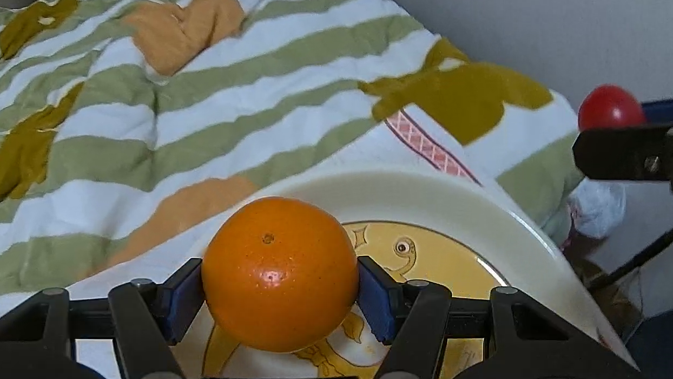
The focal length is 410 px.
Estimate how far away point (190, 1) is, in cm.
75.7
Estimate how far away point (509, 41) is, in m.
0.658
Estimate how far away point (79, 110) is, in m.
0.509
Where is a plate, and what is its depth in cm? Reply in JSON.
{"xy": [442, 190], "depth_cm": 19.4}
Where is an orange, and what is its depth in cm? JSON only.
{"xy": [278, 273], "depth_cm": 12.1}
